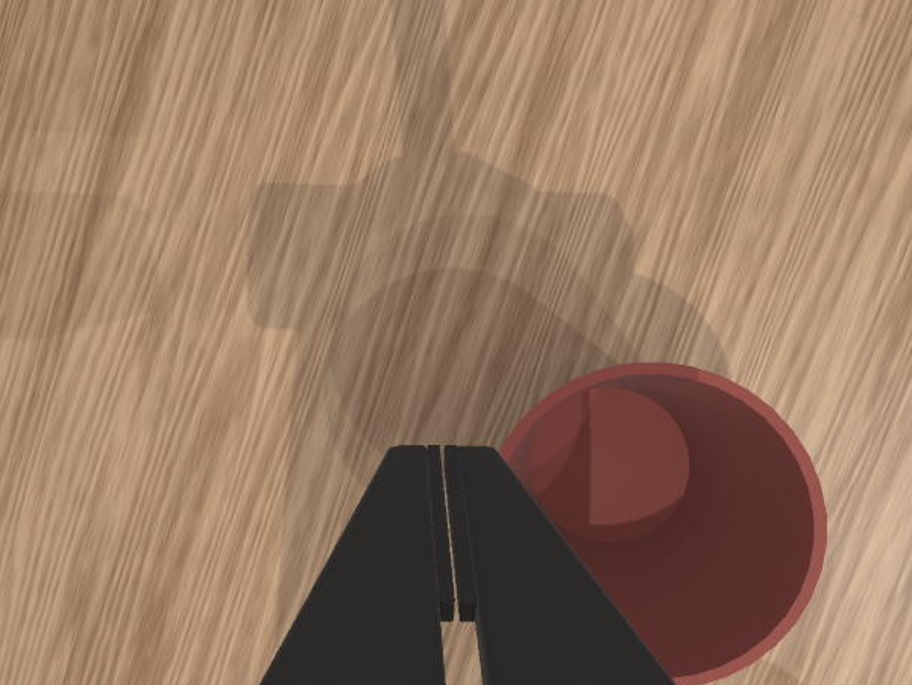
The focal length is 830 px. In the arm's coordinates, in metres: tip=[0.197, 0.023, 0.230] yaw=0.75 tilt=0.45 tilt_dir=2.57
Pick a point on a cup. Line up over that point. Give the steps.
Cup: at (680, 508)
Where the gripper would land: (463, 362)
Offset right in the image ~ 0.072 m
Offset up in the image ~ -0.047 m
Image right, in the arm's axes = (cos(yaw), sin(yaw)) = (cos(0.75), sin(0.75)) = (0.732, 0.682)
Image up, in the arm's axes = (-sin(yaw), cos(yaw)) = (-0.682, 0.732)
Move = offset right * image right + offset up * image up = 0.072 * (0.732, 0.682) + (-0.047) * (-0.682, 0.732) = (0.085, 0.015) m
Goal = tip + move = (0.197, 0.023) + (0.085, 0.015) = (0.282, 0.038) m
Distance to move = sqrt(0.085**2 + 0.015**2) = 0.086 m
Lined up to begin with (within 0.02 m)? 0.086 >= 0.02, so no
